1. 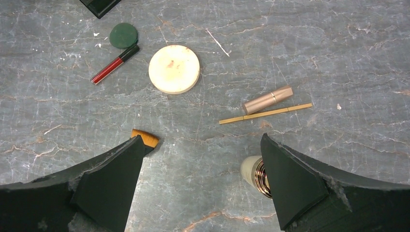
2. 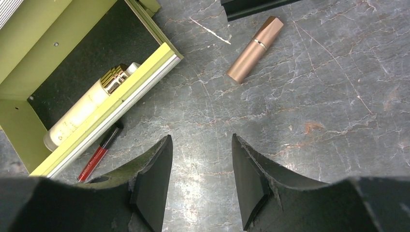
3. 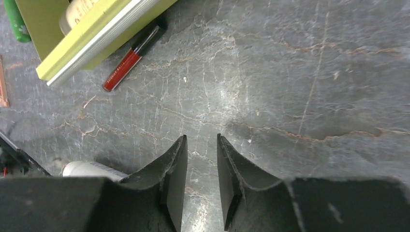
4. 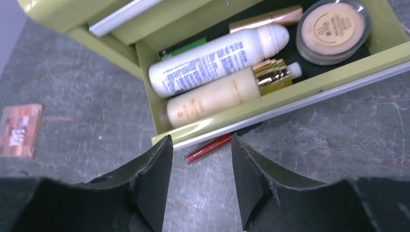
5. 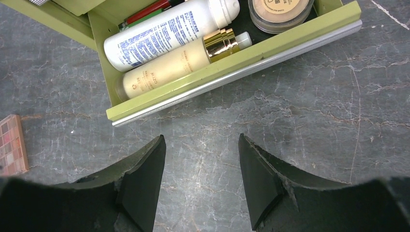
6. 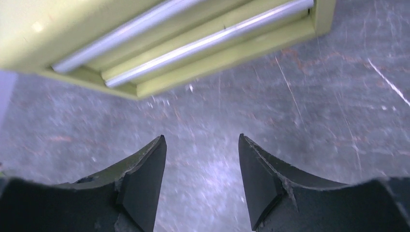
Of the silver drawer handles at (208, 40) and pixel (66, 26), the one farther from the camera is the silver drawer handles at (208, 40).
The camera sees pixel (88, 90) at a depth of 39.6cm.
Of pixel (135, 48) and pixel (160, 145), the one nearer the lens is pixel (160, 145).
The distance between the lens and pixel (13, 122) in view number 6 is 51.2cm.
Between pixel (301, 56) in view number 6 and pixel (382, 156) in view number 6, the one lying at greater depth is pixel (301, 56) in view number 6.
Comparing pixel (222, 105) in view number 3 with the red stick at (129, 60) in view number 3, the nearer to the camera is pixel (222, 105) in view number 3.
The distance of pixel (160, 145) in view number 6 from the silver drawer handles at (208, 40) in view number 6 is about 12.6cm.
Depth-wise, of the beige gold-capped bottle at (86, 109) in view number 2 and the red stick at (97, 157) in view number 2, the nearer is the beige gold-capped bottle.
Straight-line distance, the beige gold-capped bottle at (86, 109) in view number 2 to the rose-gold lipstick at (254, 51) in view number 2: 20.5cm.
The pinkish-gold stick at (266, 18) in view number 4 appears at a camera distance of 22.8cm.
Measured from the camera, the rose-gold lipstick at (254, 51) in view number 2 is 22.9cm away.
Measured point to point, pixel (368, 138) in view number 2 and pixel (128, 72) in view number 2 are 26.9cm apart.
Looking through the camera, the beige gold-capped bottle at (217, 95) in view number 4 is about 21.5cm away.
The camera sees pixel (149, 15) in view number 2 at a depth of 28.5cm.
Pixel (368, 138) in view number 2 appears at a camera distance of 20.8cm.
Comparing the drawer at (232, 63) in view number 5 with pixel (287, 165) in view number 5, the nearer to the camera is pixel (287, 165) in view number 5.
